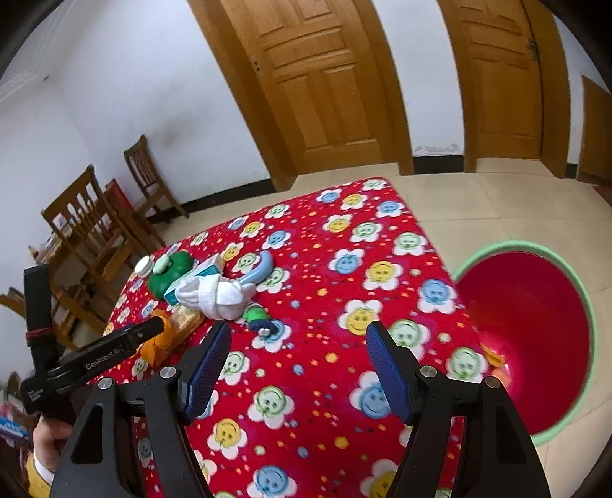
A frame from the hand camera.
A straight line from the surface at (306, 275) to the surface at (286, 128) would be 1.580 meters long.
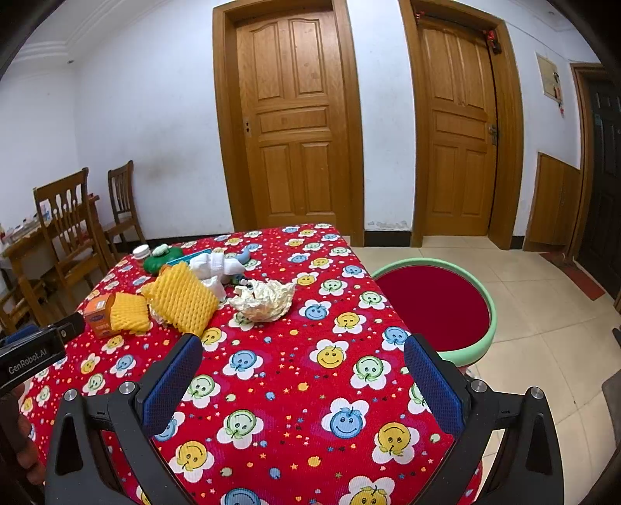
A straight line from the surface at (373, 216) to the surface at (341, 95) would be 0.921 meters long.
